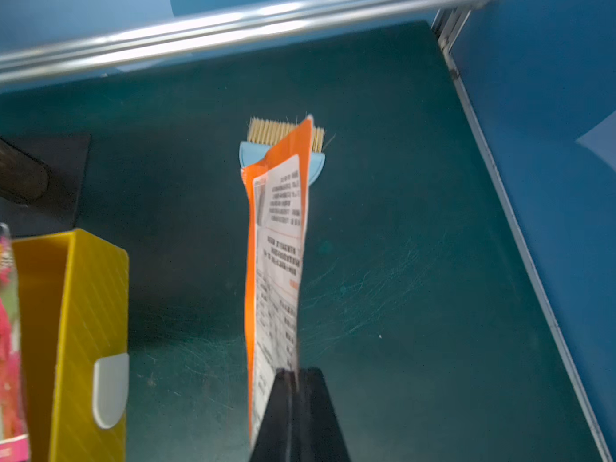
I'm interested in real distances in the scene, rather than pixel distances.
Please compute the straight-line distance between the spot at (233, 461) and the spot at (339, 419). 12.5 centimeters
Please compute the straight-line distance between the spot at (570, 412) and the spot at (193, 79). 64.0 centimeters
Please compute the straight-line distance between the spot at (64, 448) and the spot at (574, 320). 48.5 centimeters
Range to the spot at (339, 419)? 34.5 centimeters
